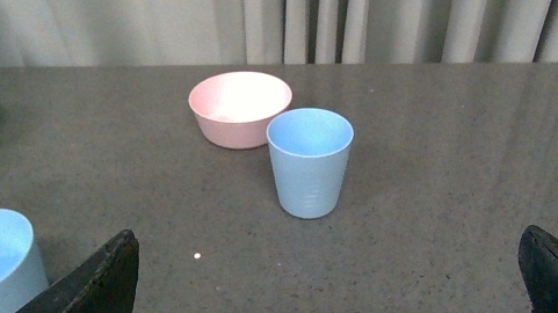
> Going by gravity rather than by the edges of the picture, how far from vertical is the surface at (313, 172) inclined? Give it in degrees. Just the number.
11
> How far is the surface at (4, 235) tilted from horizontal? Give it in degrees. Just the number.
81
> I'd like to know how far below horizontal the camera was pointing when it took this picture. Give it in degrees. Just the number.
35
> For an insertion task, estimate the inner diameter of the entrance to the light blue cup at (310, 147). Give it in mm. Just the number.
73
